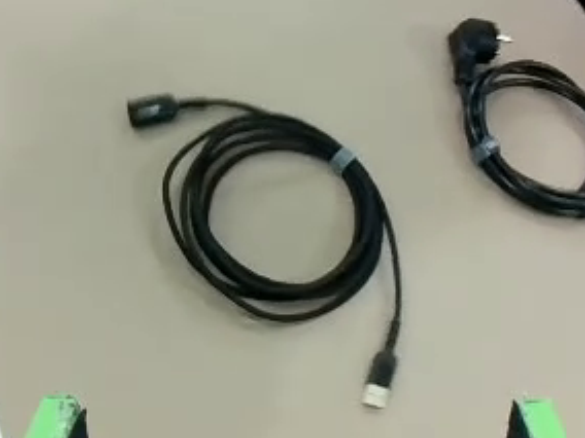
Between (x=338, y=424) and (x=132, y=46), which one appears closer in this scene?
(x=338, y=424)

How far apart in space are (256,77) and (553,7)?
0.324 metres

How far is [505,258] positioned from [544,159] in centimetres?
10.6

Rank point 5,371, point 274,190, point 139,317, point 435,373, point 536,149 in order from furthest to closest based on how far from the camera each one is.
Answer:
point 536,149 > point 274,190 > point 435,373 > point 139,317 > point 5,371

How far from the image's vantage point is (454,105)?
0.577 meters

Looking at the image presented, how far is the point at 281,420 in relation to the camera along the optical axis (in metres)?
0.426

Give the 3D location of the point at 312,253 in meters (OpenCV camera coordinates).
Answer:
(0.013, 0.023, 0.483)

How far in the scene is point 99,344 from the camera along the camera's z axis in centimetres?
41.8

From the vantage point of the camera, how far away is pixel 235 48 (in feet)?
1.793

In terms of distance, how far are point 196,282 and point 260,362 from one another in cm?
6.2

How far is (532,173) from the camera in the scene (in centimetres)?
56.5

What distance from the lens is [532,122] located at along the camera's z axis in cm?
59.2

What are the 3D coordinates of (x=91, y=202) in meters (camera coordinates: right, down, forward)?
(-0.125, -0.010, 0.459)

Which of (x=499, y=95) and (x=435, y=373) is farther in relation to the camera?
(x=499, y=95)

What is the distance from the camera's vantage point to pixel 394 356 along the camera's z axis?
46.4 centimetres

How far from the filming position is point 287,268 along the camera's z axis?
47.3 centimetres

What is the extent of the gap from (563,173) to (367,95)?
0.171 meters
